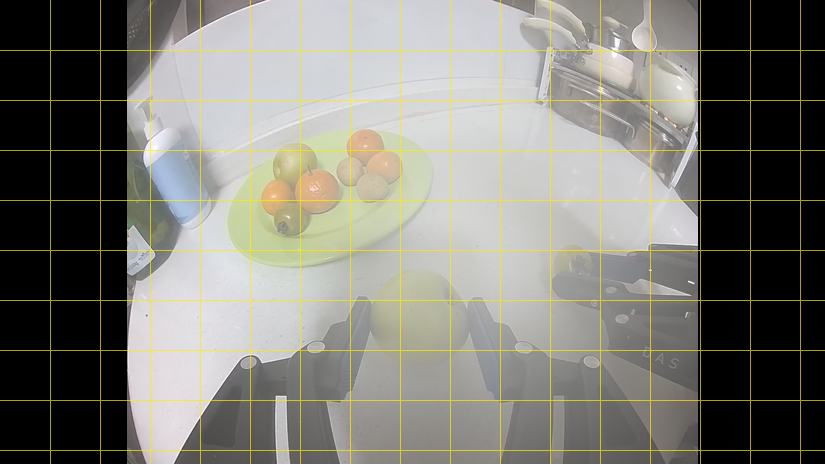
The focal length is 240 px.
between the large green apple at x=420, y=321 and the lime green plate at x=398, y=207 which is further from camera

The lime green plate

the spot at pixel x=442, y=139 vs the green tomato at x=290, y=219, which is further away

The spot at pixel x=442, y=139

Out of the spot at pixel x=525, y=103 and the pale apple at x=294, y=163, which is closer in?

The pale apple at x=294, y=163

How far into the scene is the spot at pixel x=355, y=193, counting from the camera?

9 inches

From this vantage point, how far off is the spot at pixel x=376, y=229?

7 inches

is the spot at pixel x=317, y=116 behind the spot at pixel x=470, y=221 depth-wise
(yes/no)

Yes

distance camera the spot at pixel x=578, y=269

5 inches

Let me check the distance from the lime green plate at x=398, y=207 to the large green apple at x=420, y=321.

5 inches

